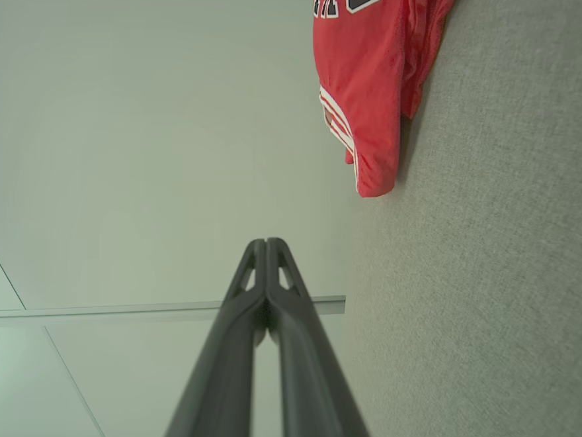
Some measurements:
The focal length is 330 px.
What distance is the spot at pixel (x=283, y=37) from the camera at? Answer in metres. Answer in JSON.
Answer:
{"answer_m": 0.584}
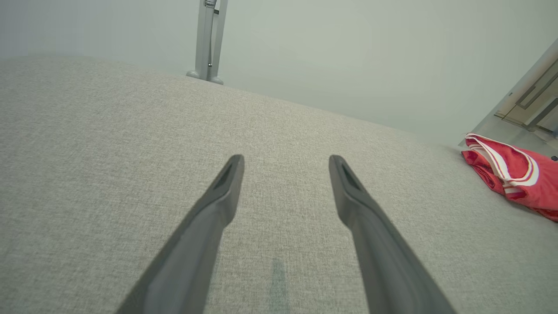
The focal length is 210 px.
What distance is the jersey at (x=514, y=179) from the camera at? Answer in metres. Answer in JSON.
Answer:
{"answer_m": 0.314}
